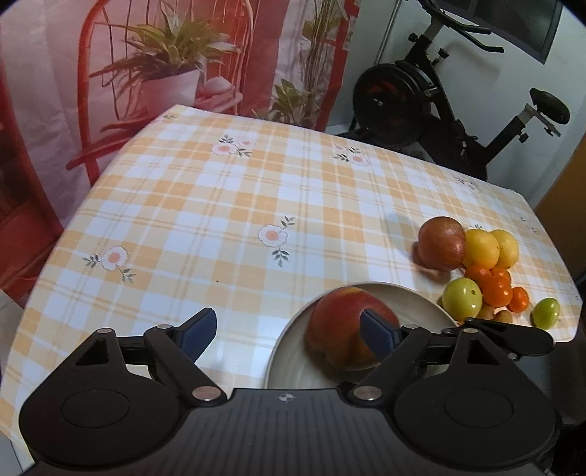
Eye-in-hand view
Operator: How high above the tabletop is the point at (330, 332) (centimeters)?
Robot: 5cm
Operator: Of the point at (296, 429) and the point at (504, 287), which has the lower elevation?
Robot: The point at (504, 287)
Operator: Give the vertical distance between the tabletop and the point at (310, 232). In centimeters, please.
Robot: 0cm
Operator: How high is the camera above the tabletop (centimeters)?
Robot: 22cm
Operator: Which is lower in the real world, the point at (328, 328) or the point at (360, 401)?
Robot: The point at (328, 328)
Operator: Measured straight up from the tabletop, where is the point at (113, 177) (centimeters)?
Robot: 0cm
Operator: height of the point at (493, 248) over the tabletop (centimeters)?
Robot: 5cm
